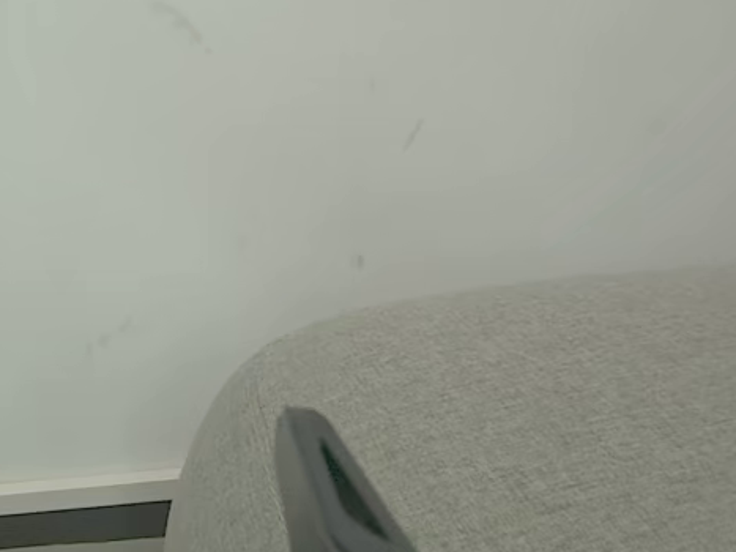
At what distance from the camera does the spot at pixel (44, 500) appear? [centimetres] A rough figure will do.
59 cm
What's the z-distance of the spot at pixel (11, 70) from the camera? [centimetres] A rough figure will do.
47 cm
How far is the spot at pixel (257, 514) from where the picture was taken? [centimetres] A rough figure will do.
25 cm
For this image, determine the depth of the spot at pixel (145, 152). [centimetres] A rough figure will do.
52 cm
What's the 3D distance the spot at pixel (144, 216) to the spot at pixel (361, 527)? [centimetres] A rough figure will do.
48 cm
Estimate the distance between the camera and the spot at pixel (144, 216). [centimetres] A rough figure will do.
53 cm
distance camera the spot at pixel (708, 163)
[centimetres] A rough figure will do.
66 cm
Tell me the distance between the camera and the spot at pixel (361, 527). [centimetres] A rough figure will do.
8 cm
